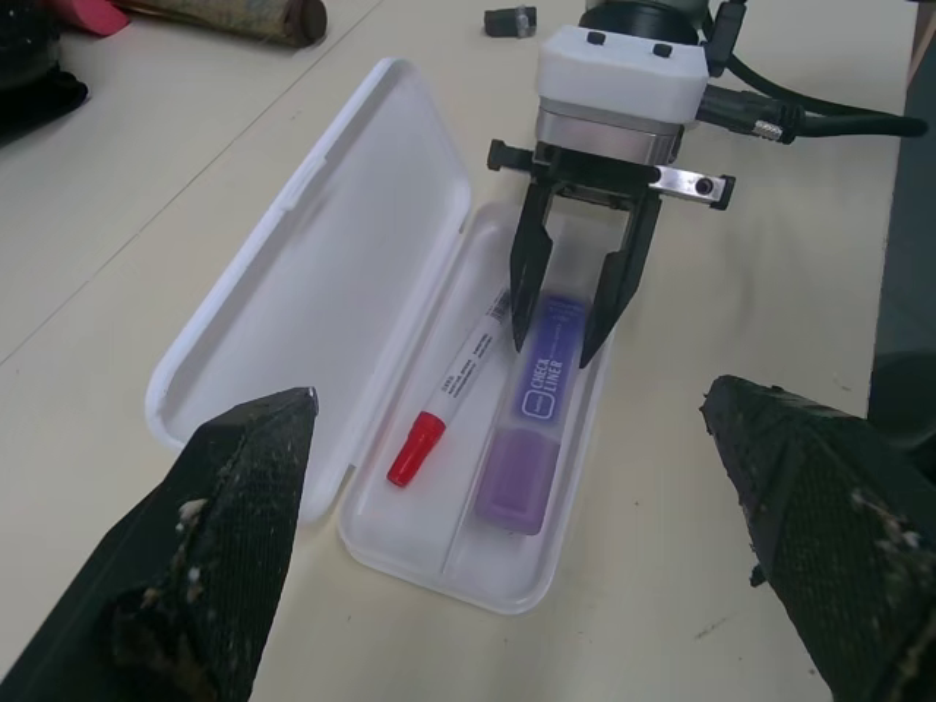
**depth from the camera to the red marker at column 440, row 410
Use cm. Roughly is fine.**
25 centimeters

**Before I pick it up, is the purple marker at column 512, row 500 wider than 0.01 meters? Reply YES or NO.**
YES

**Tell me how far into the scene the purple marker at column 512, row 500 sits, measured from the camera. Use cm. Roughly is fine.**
22 centimeters

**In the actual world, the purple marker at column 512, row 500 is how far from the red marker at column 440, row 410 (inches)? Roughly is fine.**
2 inches

